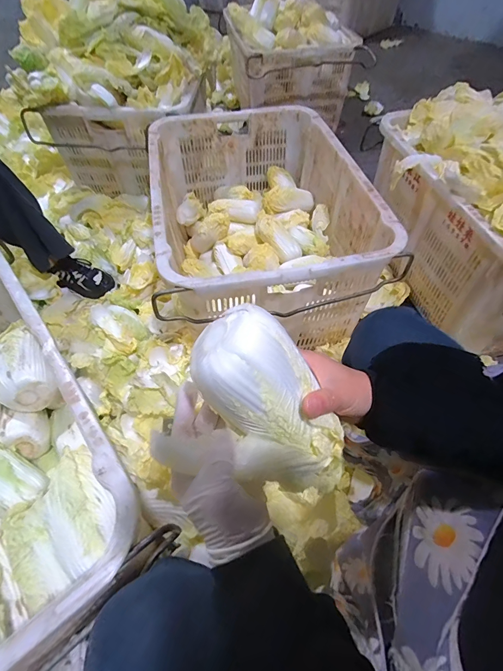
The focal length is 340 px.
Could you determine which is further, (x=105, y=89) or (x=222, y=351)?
(x=105, y=89)

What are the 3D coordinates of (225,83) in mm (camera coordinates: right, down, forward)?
(-143, -1389, 1892)

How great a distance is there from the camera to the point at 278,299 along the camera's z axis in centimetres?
66.9

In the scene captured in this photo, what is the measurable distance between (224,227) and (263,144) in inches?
12.88

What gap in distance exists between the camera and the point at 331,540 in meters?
0.532

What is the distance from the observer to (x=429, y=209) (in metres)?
0.839

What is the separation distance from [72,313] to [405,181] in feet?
3.204

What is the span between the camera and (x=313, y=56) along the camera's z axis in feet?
4.031

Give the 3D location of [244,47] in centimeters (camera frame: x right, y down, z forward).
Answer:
(-2.7, -113.9, 135.9)

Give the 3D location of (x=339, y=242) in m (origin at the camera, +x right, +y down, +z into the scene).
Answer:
(0.242, -0.257, 0.943)

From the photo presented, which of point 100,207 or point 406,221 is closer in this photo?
point 406,221

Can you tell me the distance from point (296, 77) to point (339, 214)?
778 mm

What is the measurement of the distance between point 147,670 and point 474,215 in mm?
848

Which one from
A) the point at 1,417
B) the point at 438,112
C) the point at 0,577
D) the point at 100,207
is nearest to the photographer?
the point at 0,577

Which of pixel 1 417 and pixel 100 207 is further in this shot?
pixel 100 207

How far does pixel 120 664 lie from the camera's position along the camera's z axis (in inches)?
10.43

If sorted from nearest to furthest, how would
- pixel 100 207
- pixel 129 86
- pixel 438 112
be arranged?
pixel 438 112, pixel 129 86, pixel 100 207

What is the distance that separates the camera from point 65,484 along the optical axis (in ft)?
1.566

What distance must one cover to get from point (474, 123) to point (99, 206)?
109.9 cm

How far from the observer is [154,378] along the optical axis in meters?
0.747

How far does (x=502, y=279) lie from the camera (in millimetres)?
684

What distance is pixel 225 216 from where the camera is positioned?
3.155ft

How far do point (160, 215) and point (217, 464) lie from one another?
57.8cm
